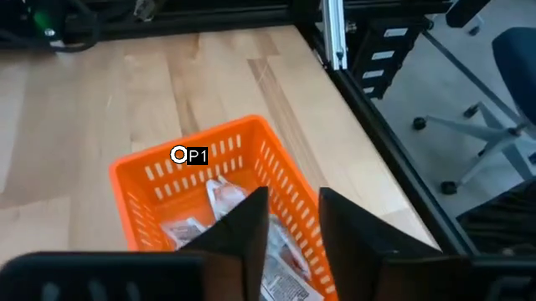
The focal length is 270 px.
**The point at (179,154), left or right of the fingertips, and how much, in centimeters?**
Left by 7.6 cm.

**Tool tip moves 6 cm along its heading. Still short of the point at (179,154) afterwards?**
Yes.

